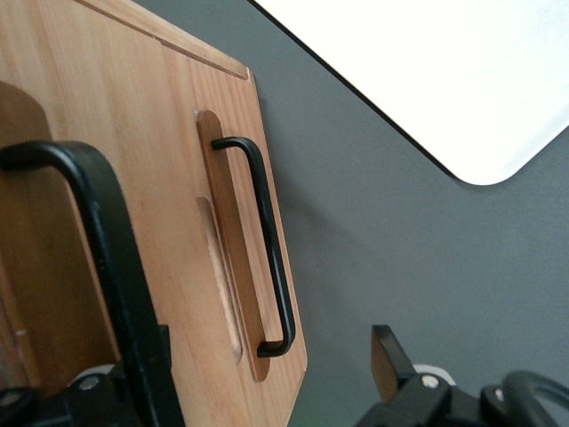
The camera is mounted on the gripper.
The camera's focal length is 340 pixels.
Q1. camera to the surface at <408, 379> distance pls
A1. approx. 0.099 m

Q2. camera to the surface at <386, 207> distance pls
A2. approx. 0.352 m

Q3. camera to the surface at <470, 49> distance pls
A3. approx. 0.300 m

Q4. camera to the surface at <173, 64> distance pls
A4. approx. 0.217 m

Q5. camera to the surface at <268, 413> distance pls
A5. approx. 0.275 m

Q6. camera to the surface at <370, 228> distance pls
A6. approx. 0.361 m

